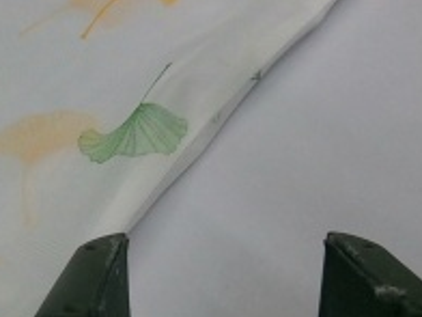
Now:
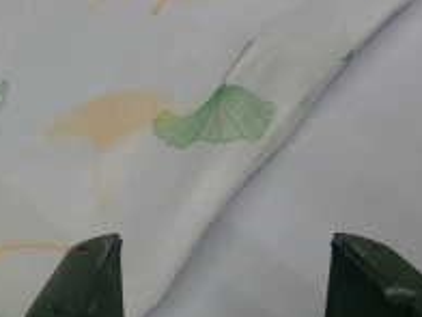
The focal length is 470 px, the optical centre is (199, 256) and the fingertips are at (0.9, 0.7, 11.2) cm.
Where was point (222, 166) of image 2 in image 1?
[137, 179]
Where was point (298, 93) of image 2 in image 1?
[209, 111]
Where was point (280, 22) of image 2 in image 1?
[197, 45]
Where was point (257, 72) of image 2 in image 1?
[172, 91]
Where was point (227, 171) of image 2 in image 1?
[140, 184]
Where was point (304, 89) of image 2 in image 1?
[215, 107]
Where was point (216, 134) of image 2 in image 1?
[131, 149]
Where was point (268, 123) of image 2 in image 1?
[181, 138]
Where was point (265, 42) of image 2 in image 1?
[181, 63]
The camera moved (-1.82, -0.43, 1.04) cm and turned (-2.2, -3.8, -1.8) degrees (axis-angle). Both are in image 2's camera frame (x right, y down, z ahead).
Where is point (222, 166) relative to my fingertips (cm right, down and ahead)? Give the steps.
Same point in image 1: (137, 179)
Lens distortion: small
Without the rotation = (137, 179) rotated by (2.2, 3.8, 1.8) degrees = (171, 159)
Disparity in x = 171 - 222 = -51 px
Pixels from centre = 171 - 199 = -28 px
Depth = (focal length * move right - pixels from centre * move ahead) / disparity = (470 * (-1.82) - (-28) * 1.04) / (-51) = (-855.4 - (-29.12)) / (-51) = -826.28 / (-51) = 16.2 cm
Right of the camera = (x - centre x) * depth / focal length = (222 - 199) * 16.2 / 470 = 0.8 cm
Down from the camera = (y - centre y) * depth / focal length = (166 - 256) * 16.2 / 470 = -3.1 cm
Offset = (right, down, depth) - fingertips = (0.8, -3.1, 16.2) - (0.9, 0.7, 11.2) = (-0.1, -3.8, 5.0) cm
Between the fingers? no
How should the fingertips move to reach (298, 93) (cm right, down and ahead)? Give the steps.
Same point in image 1: (209, 111)
Lens distortion: small
Without the rotation = (209, 111) rotated by (2.2, 3.8, 1.8) degrees = (246, 91)
Disparity in x = 246 - 298 = -52 px
Pixels from centre = 246 - 199 = 47 px
Depth = (focal length * move right - pixels from centre * move ahead) / disparity = (470 * (-1.82) - 47 * 1.04) / (-52) = (-855.4 - 48.88) / (-52) = -904.28 / (-52) = 17.4 cm
Right of the camera = (x - centre x) * depth / focal length = (298 - 199) * 17.4 / 470 = 3.7 cm
Down from the camera = (y - centre y) * depth / focal length = (93 - 256) * 17.4 / 470 = -6.0 cm
Offset = (right, down, depth) - fingertips = (3.7, -6.0, 17.4) - (0.9, 0.7, 11.2) = (2.8, -6.7, 6.2) cm
Between the fingers? no
